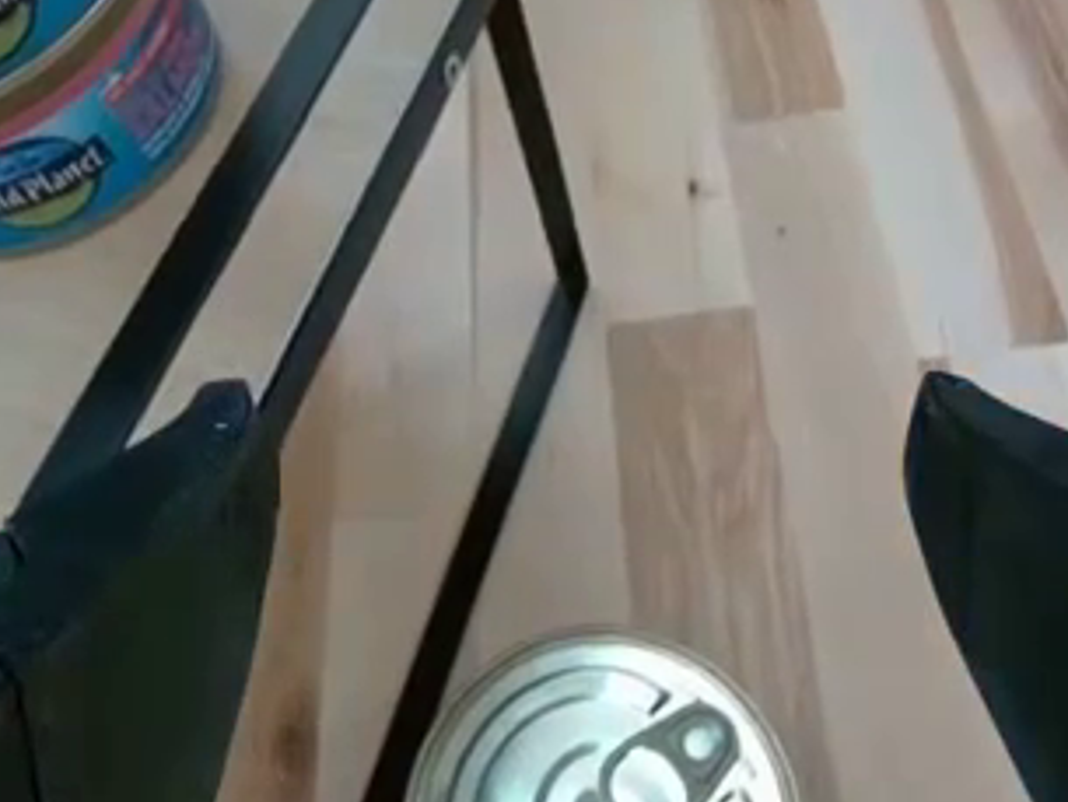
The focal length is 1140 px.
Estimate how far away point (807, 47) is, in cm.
40.7
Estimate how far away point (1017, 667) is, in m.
0.088
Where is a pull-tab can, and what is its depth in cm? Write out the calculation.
Pixel: (607, 754)
Edge pixels: (425, 747), (779, 747)
Apparent span = 779 − 425 = 354 px
Real span ≈ 7.9 cm
Depth = focal length × real span ÷ apparent span = 1140 × 7.9 ÷ 354 = 25.4 cm
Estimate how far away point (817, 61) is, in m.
0.403
